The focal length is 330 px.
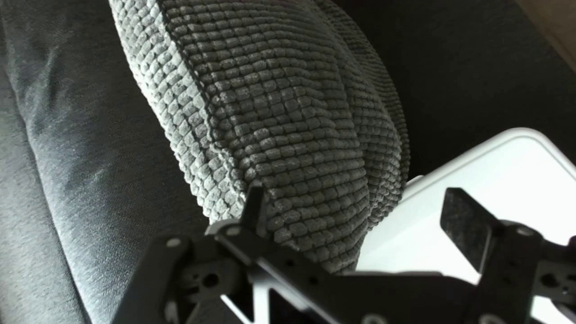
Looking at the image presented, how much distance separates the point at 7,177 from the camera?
0.490 metres

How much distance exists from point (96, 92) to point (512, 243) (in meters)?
0.499

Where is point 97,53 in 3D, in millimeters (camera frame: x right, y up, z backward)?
(-277, 158, -476)

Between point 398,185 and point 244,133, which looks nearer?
point 244,133

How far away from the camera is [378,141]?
39.8cm

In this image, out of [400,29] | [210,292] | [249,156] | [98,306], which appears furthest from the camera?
[400,29]

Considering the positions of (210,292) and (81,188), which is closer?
(210,292)

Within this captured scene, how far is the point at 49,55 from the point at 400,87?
1.975ft

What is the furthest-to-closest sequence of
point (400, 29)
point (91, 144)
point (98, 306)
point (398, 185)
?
1. point (400, 29)
2. point (398, 185)
3. point (91, 144)
4. point (98, 306)

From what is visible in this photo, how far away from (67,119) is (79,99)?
3.1cm

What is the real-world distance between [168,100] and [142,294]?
214 millimetres

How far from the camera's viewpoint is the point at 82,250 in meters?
0.380

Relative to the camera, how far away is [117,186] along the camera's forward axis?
1.309ft

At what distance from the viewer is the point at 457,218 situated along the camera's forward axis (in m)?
0.146

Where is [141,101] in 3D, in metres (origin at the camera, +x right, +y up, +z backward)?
(-0.203, 0.084, -0.452)

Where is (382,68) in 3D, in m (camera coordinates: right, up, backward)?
(0.174, 0.180, -0.625)

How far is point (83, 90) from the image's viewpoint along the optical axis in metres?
0.456

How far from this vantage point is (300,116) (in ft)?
0.908

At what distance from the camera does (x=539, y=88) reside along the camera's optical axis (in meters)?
0.605

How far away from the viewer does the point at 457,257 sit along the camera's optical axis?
49.5 cm

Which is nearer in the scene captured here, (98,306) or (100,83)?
(98,306)

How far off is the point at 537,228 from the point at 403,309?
50.5cm

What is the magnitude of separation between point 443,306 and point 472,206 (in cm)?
6.5
